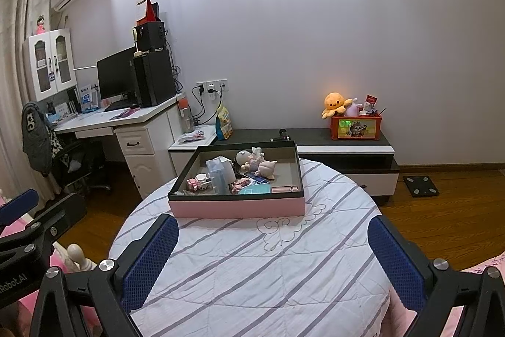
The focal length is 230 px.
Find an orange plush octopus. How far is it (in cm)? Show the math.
Position in the image: (336, 103)
Edge pixels: (324, 102), (345, 112)
Size in pixels = √((345 − 324)² + (112 − 102)²) = 23 px
True size ≈ 14.8 cm
Distance from the camera = focal length × true size / size in pixels = 230 × 14.8 / 23 = 148.0 cm
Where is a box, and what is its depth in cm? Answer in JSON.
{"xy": [356, 127], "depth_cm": 138.0}
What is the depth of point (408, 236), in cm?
111.4
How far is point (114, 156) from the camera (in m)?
2.089
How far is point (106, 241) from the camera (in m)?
1.217
